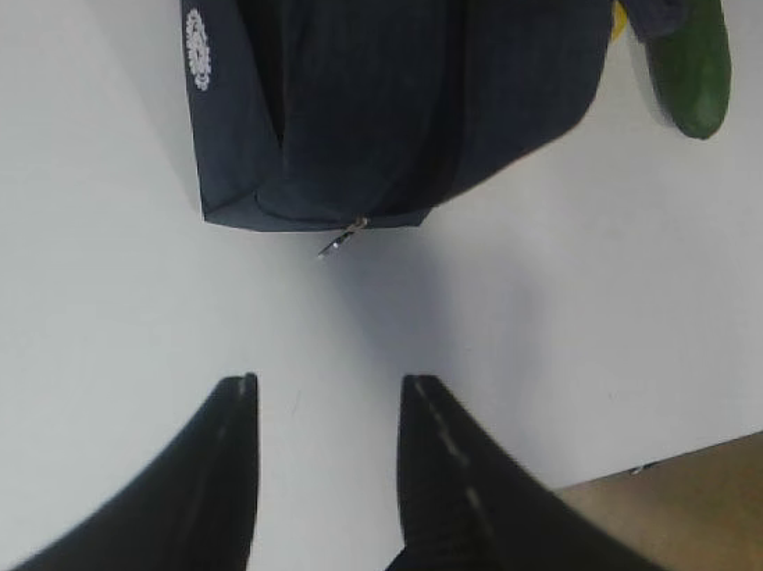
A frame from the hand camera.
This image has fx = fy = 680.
Input: For the gripper to line up with the bag at (375, 72), what vertical move in the gripper frame is needed? Measure in inches. A rough figure will do. Number only. Count down as positive.
Output: -2
Input: Compute the lateral displacement of the round white logo from the center of the fingertips. Measure in inches. A rough figure will do. Number only. Positive means left.
Output: 2
Input: Left or right: where is the bag at (375, 72) relative to the jaws?
Output: right
Input: vertical gripper-frame offset to the round white logo? Measure in inches. A rough figure will do. Number only. Use signs: + is down.
Output: -2
